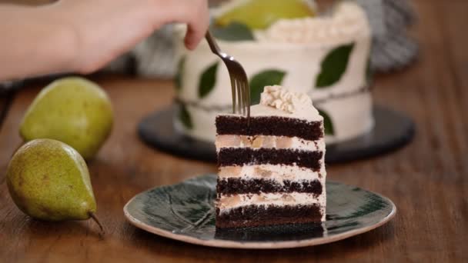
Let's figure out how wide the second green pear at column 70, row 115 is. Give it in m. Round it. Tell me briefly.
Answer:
Approximately 0.06 metres.
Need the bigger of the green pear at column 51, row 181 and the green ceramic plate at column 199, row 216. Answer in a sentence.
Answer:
It'd be the green ceramic plate.
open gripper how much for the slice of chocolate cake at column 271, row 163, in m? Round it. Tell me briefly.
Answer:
Something like 0.09 metres.
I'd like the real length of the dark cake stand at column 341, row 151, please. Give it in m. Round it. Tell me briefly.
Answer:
Maybe 0.26 metres.
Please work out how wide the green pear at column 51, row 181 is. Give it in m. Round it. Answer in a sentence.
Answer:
I'd say 0.06 metres.
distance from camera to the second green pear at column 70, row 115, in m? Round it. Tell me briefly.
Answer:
About 1.17 metres.
